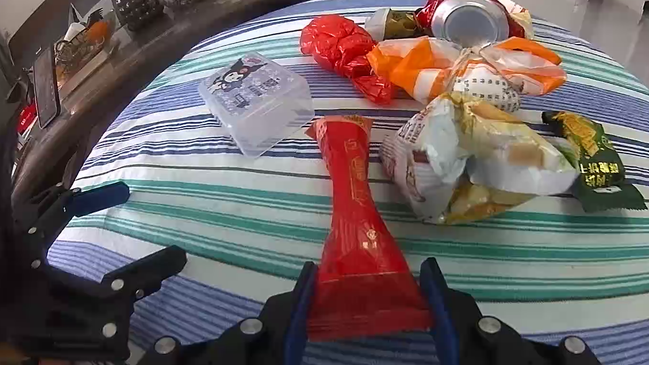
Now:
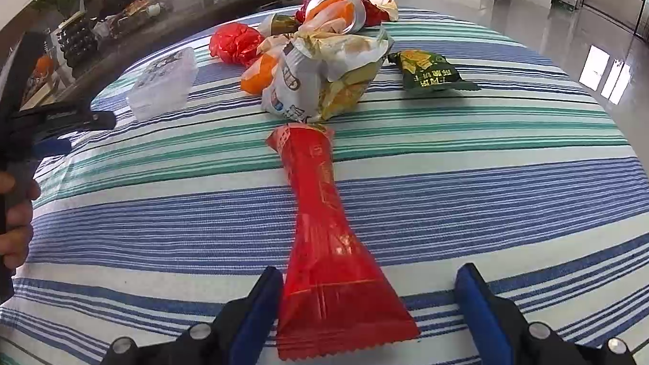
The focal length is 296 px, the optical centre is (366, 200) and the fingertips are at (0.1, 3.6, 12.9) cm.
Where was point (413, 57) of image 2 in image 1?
[577, 129]
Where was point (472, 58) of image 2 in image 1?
[620, 124]
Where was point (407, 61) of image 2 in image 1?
[571, 136]
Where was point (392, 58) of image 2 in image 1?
[548, 118]
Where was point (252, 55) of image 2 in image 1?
[363, 71]
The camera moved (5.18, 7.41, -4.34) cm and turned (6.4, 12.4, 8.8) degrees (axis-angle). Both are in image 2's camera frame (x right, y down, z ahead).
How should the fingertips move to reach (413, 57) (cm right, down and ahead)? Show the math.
Same point in image 1: (577, 129)
Lens distortion: large, but it mostly cancels out here
With the camera's turn undone = (577, 129) rotated by (-6.4, -12.4, -8.8) degrees = (480, 146)
Shift in y = 146 - 57 = 89 px
Pixels from centre = 146 - 200 = -54 px
Depth = (focal length * move down - pixels from centre * move ahead) / shift = (296 * 7.41 - (-54) * (-4.34)) / 89 = (2193.36 - 234.36) / 89 = 1959 / 89 = 22.0 cm
Right of the camera ~ 3.8 cm
Down from the camera ~ -11.7 cm
Offset = (right, down, depth) - fingertips = (3.8, -11.7, 22.0) - (0.1, 3.6, 12.9) = (3.7, -15.3, 9.1) cm
Would closing now pinch that exact spot? no
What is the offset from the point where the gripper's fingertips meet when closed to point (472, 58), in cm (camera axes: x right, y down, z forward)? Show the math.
Same point in image 1: (620, 124)
Lens distortion: too large to triangulate
Depth by eye ~ 26.2 cm
Right of the camera ~ 10.8 cm
Down from the camera ~ -14.4 cm
Offset = (right, down, depth) - fingertips = (10.8, -14.4, 26.2) - (0.1, 3.6, 12.9) = (10.7, -18.0, 13.3) cm
Would closing now pinch that exact spot? no
